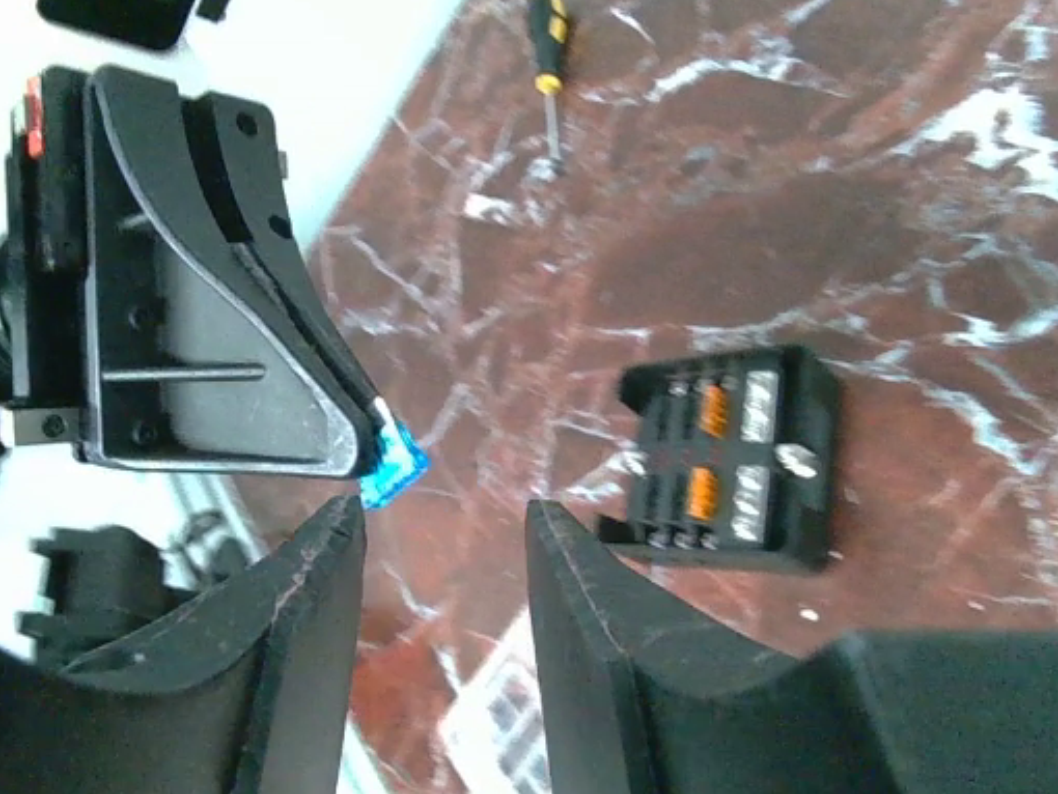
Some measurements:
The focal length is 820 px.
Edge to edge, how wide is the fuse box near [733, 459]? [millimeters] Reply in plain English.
The real width of the fuse box near [733, 459] is roughly 80 mm.

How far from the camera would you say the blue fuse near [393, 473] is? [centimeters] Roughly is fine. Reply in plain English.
The camera sees the blue fuse near [393, 473] at a depth of 17 cm.

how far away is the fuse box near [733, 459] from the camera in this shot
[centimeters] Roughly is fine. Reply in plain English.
From where the picture was taken, the fuse box near [733, 459] is about 32 cm away.

